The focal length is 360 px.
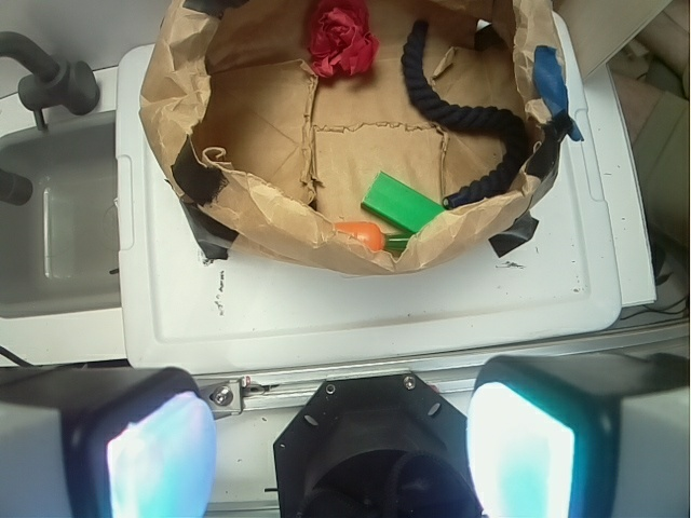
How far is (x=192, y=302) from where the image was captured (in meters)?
0.292

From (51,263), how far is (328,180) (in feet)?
1.115

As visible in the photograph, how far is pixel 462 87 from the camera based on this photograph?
0.288 meters

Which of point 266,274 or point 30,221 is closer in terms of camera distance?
point 266,274

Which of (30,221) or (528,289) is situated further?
(30,221)

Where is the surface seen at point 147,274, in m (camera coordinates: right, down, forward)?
(-0.152, 0.009, 0.296)

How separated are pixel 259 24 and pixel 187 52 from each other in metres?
0.108

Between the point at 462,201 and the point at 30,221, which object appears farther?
the point at 30,221

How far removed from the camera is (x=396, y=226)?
27.3 cm

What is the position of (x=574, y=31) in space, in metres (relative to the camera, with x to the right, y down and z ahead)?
(0.215, -0.203, 0.283)

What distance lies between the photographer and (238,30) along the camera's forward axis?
275 millimetres

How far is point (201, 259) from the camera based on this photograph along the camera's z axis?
0.295 meters

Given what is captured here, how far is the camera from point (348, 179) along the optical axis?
29.0 cm

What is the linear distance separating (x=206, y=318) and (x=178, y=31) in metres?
0.203

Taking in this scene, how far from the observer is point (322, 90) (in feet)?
0.986

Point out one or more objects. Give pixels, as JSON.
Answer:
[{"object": "blue rope", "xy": [475, 120]}]

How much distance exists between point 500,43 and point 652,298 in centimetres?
24.9

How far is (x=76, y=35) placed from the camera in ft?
0.976
